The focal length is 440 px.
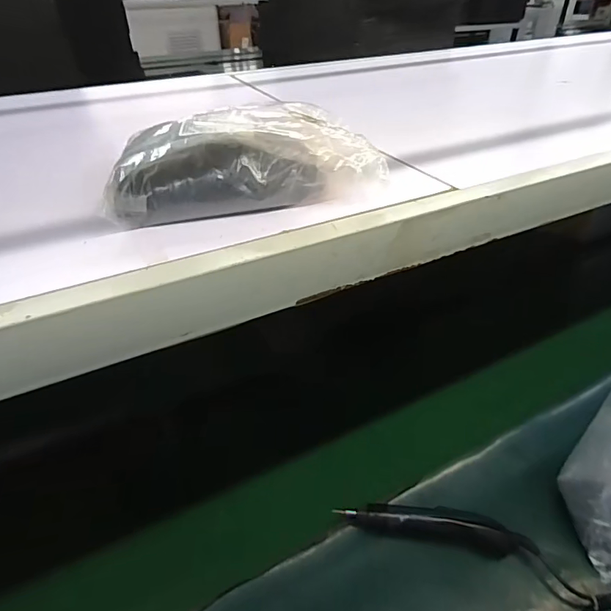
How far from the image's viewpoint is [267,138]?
1.168 ft

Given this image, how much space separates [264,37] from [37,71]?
1.04 m

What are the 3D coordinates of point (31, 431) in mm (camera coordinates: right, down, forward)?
(-631, 289, 1013)

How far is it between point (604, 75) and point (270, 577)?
1.65 m

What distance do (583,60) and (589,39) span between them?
0.182 feet

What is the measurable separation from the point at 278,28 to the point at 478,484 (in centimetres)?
182.0

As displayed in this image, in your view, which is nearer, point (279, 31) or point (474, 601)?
point (474, 601)

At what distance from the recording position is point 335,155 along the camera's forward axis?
1.092ft

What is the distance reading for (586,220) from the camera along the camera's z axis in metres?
1.20

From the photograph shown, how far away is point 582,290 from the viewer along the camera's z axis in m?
1.24

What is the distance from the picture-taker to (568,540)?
1.933ft

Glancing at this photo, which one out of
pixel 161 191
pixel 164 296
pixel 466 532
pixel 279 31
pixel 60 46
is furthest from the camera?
pixel 279 31

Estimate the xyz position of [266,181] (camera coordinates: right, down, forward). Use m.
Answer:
(-0.030, -0.096, 0.333)

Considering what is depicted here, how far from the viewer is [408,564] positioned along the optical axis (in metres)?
0.59

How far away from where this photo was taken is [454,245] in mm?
383

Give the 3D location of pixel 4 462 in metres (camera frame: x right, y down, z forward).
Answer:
(-0.668, 0.346, 0.975)

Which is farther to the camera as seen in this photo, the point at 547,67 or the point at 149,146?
the point at 547,67

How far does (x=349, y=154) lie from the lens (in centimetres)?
33.4

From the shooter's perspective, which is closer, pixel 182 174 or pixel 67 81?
pixel 182 174

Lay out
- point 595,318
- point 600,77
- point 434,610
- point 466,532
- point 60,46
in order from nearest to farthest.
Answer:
point 434,610 < point 466,532 < point 60,46 < point 595,318 < point 600,77

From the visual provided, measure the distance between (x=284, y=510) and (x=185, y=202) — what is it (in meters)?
0.50

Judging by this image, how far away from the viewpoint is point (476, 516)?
59.4 cm

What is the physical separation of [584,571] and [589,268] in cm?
91.6
